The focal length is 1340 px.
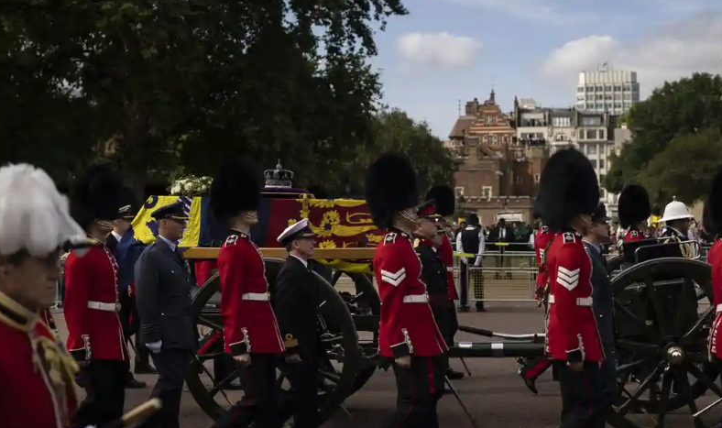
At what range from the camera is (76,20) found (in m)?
27.3

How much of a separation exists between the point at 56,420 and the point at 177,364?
528 centimetres

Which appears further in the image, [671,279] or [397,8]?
[397,8]

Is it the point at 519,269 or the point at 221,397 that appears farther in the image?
the point at 519,269

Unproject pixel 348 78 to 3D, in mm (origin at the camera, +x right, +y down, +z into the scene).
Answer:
(-288, -3169, 31257)

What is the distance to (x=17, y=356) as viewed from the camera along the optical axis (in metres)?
3.29

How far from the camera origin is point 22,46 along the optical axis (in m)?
28.4

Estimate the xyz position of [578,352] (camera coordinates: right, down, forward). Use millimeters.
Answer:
(1185, 754, 7251)

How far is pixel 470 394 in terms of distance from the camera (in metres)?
11.8

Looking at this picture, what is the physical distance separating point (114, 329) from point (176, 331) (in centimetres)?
88

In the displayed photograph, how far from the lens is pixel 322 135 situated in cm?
2983

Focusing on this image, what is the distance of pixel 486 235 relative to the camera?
31.9 metres

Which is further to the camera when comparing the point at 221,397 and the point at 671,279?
the point at 221,397

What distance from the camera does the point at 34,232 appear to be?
331 cm

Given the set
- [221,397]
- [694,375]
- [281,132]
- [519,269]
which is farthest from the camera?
[281,132]

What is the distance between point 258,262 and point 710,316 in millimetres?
3089

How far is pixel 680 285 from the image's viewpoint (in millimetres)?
9130

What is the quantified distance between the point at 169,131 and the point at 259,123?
2110 millimetres

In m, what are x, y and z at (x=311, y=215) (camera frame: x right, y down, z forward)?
(-0.37, 0.01, 10.16)

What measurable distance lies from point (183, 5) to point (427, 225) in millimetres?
18324

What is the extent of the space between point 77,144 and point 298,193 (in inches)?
793

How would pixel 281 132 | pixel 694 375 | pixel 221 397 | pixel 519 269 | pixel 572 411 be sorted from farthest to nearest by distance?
pixel 281 132 > pixel 519 269 > pixel 221 397 > pixel 694 375 > pixel 572 411

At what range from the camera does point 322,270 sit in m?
10.9
